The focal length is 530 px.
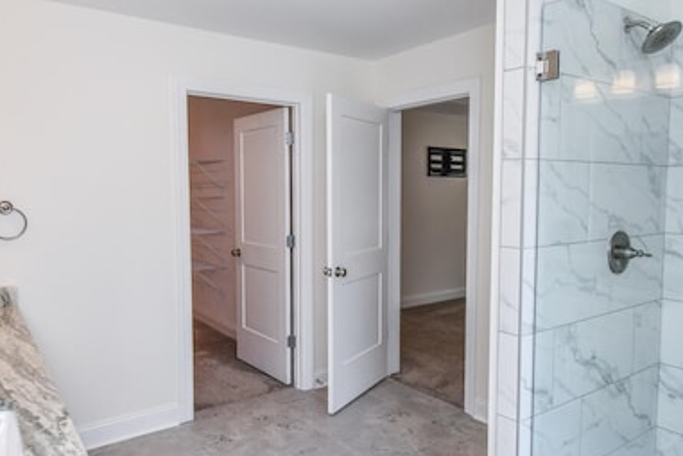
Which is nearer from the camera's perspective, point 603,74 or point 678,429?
point 603,74

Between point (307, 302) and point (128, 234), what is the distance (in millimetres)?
1255

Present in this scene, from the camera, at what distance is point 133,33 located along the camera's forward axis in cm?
288

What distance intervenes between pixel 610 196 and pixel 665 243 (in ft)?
1.60

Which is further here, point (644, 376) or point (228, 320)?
point (228, 320)

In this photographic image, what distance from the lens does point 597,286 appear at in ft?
6.62

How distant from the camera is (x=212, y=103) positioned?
495cm

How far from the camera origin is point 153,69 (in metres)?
2.96

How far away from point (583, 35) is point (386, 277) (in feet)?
7.47

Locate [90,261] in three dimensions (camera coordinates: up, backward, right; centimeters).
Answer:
(-17, -285, -132)

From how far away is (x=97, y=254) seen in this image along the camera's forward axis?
2874 mm

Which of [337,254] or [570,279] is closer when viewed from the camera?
[570,279]

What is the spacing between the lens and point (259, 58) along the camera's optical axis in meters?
3.32

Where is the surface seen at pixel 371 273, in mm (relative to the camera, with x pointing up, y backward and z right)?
(-304, -3583, 210)

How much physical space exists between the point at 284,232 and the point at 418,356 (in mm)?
1632

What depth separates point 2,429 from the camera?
1.49 m

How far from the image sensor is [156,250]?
3046 millimetres

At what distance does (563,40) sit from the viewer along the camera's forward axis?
1764mm

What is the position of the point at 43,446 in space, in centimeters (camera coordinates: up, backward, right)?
(-49, -124, -67)

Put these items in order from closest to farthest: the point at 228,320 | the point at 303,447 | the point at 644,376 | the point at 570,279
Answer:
the point at 570,279 < the point at 644,376 < the point at 303,447 < the point at 228,320

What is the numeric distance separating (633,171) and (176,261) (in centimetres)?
239

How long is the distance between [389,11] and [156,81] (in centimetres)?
134

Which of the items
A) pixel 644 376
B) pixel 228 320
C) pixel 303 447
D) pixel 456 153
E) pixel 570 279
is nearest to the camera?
pixel 570 279
